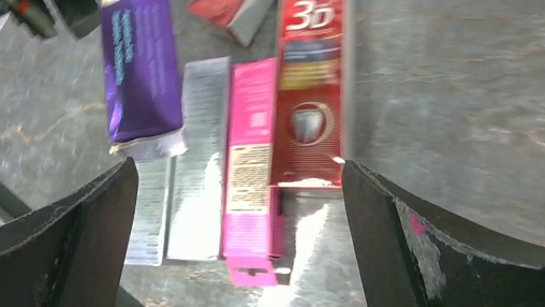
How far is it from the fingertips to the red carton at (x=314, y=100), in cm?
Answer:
17.9cm.
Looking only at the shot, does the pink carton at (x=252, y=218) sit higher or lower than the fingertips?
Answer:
Lower.
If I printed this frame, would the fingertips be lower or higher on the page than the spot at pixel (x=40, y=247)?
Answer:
Higher.
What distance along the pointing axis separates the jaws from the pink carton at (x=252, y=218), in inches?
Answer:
2.5in.
